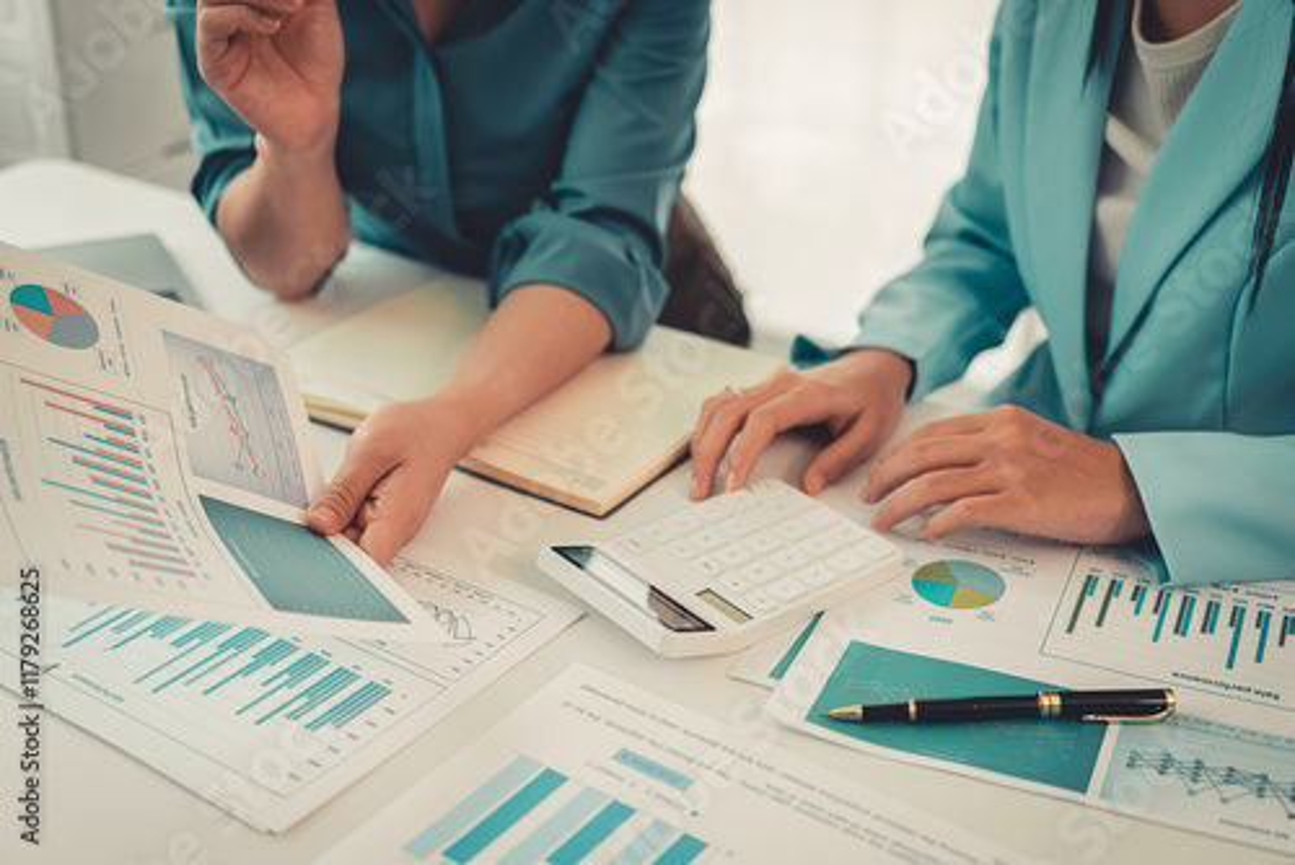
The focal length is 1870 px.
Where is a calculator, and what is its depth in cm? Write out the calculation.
Location: (726, 571)
Endpoints: (540, 568), (897, 547)
Size in pixels = sqrt((897 - 540)**2 + (568 - 547)**2) = 358 px
Real size ~ 16.0 cm
Depth = focal length * real size / size in pixels = 1870 * 16.0 / 358 = 83.6 cm
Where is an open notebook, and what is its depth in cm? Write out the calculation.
Location: (558, 428)
Endpoints: (293, 356), (780, 366)
Size in pixels = sqrt((780 - 293)**2 + (366 - 356)**2) = 487 px
Real size ~ 26.4 cm
Depth = focal length * real size / size in pixels = 1870 * 26.4 / 487 = 101.4 cm
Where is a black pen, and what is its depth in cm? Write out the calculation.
Location: (1024, 708)
Endpoints: (824, 713), (1174, 703)
Size in pixels = sqrt((1174 - 824)**2 + (713 - 703)**2) = 350 px
Real size ~ 14.2 cm
Depth = focal length * real size / size in pixels = 1870 * 14.2 / 350 = 75.9 cm
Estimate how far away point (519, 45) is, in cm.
108.3
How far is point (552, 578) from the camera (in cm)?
84.9
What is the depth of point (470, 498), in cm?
91.8
